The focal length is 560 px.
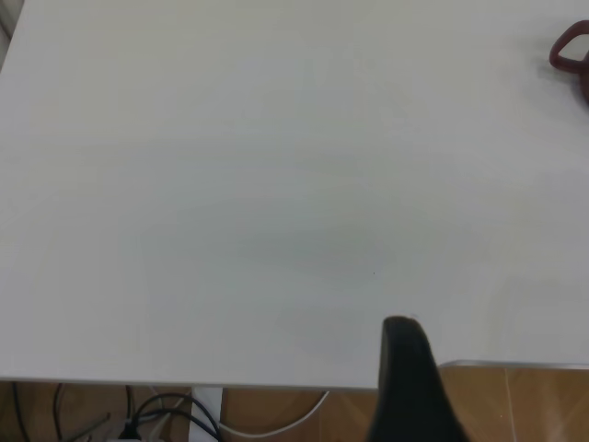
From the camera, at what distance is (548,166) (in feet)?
1.789

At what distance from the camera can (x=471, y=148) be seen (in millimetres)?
556

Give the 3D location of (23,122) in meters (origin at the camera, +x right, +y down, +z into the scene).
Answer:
(-0.282, -0.108, 0.580)

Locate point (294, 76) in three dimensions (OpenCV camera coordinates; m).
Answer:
(-0.006, -0.159, 0.597)

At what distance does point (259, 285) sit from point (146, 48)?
30.2cm

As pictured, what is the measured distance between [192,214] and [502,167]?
0.982 feet

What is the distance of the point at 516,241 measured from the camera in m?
0.513

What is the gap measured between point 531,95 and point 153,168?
1.273 ft

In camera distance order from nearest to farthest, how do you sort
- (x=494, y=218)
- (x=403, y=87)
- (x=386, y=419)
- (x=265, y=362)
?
(x=386, y=419) < (x=265, y=362) < (x=494, y=218) < (x=403, y=87)

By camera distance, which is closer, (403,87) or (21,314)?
(21,314)

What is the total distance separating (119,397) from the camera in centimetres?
140.4

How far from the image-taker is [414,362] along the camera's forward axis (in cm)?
10.3

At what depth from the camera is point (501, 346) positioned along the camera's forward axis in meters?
0.474

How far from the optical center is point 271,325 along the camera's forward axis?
0.486 metres

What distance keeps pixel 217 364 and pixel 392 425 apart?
0.407 metres

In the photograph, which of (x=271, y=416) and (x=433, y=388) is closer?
(x=433, y=388)

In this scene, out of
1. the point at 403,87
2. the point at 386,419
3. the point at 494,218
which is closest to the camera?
the point at 386,419

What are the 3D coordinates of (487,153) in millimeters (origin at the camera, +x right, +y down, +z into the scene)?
(182, -73, 553)

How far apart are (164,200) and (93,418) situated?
3.439ft

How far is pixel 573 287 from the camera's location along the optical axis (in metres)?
0.494

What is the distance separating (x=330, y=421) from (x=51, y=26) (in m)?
1.045

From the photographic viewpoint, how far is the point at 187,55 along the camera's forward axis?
612 millimetres

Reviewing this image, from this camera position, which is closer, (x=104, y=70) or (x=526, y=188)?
(x=526, y=188)
